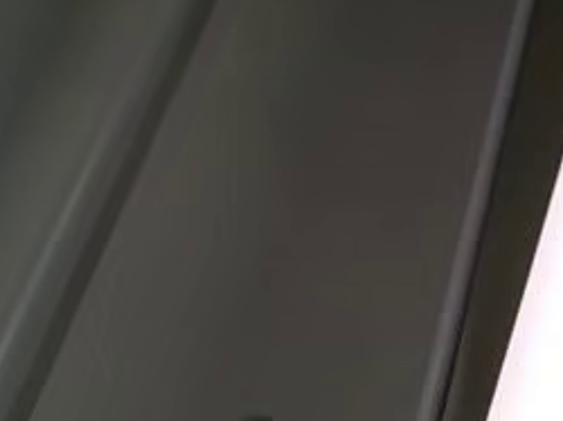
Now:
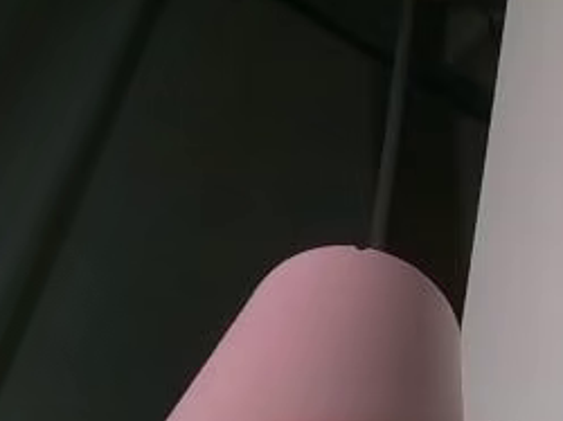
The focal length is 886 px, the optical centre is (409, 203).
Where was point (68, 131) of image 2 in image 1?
out of view
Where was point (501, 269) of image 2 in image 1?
out of view
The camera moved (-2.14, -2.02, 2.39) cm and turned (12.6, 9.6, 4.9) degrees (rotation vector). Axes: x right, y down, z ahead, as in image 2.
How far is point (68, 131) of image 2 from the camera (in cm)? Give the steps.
Same point in image 1: out of view, so can't triangulate
Estimated depth ≈ 78.1 cm
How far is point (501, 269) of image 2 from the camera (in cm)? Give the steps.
Same point in image 1: out of view, so can't triangulate
Estimated depth ≈ 56.0 cm
